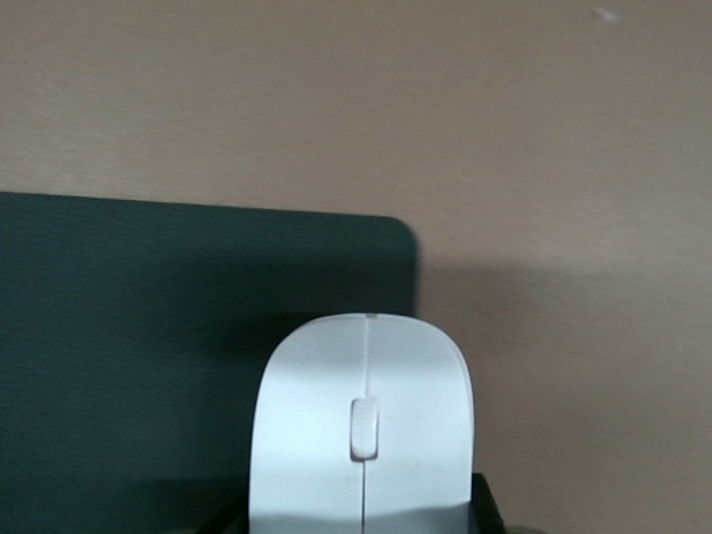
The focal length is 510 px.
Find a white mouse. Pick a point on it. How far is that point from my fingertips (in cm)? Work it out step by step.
Where the fingertips would meet: pixel (366, 514), depth ≈ 16.4 cm
White mouse: pixel (363, 441), depth ≈ 12.2 cm
Ahead = object depth − fingertip depth = 12.2 − 16.4 = -4.2 cm
Right of the fingertips ≈ 0.2 cm
Down from the fingertips ≈ -3.4 cm
Distance = √(ahead² + right² + down²) = √((-4.2)² + 0.2² + (-3.4)²) = 5.4 cm
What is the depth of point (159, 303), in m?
0.150
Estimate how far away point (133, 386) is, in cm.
15.0
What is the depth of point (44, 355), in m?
0.144
